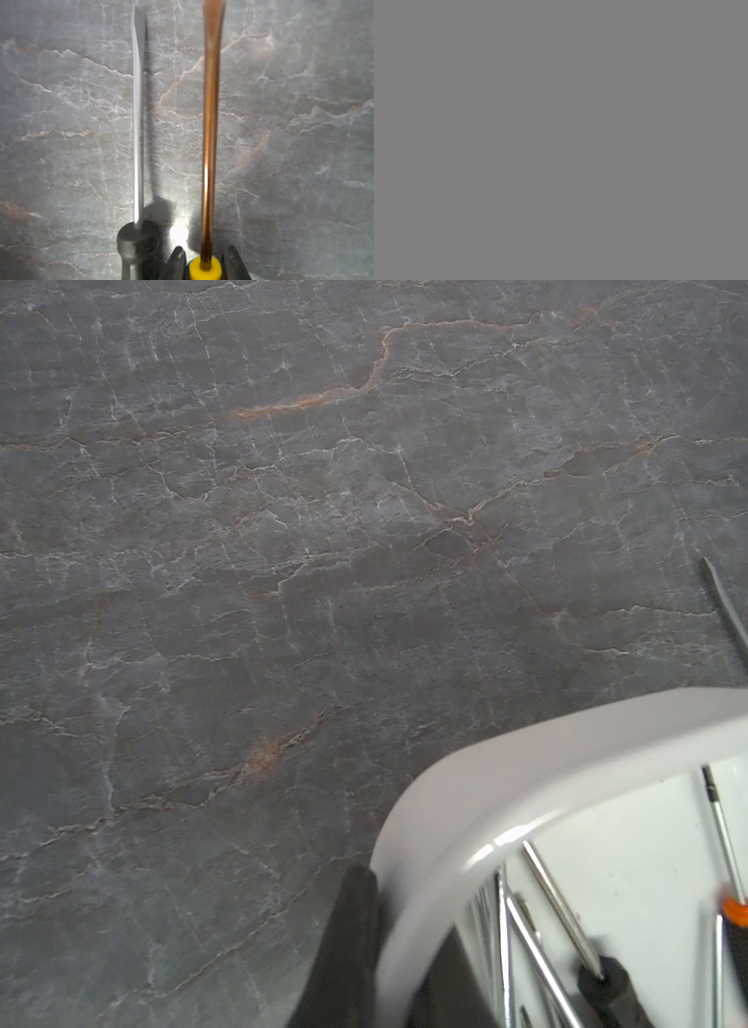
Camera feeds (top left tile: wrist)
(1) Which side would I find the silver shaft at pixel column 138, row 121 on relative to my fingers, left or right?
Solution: Left.
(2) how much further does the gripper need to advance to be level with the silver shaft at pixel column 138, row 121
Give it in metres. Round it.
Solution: 0.03 metres.
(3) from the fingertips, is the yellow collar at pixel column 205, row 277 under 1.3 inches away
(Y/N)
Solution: Y.
